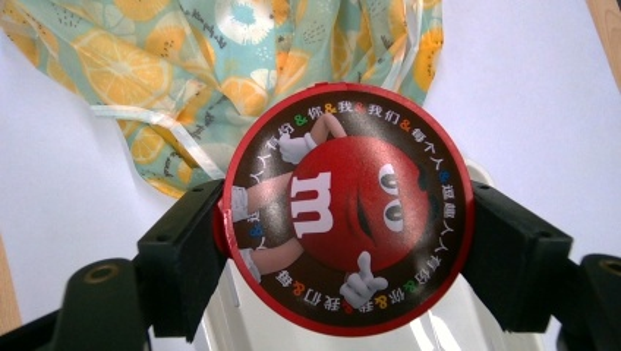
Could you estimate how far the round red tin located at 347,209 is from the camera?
8.2 cm
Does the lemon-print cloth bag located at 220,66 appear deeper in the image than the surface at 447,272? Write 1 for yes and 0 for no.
1
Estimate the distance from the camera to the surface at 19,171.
21.5 cm
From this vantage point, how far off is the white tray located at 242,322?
22.3 cm
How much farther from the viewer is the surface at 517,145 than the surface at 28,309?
6.1 cm
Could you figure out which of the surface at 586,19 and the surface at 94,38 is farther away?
the surface at 586,19
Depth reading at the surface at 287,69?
22.0 cm
